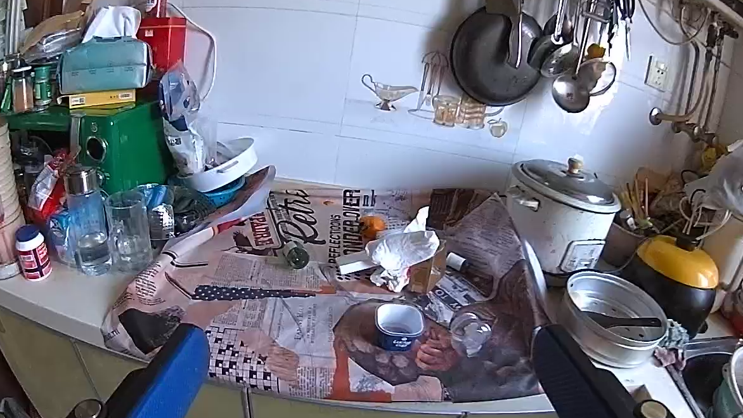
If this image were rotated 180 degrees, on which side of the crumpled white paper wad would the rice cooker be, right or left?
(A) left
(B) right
A
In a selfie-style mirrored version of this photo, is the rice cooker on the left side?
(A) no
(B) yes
B
